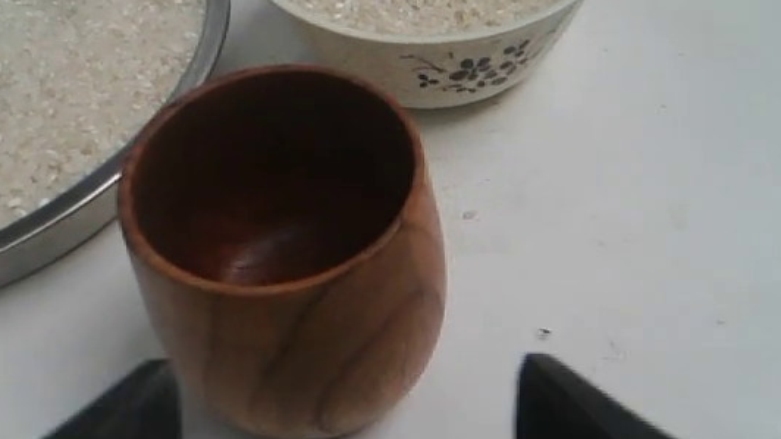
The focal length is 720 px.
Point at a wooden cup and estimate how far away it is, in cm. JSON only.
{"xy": [281, 218], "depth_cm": 20.3}
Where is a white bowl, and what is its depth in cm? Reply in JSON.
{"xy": [427, 71], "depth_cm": 22.7}
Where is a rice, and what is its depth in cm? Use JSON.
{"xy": [25, 46], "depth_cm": 25.6}
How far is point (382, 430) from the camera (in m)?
0.198
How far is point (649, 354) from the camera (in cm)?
20.6
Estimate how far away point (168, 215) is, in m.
0.171
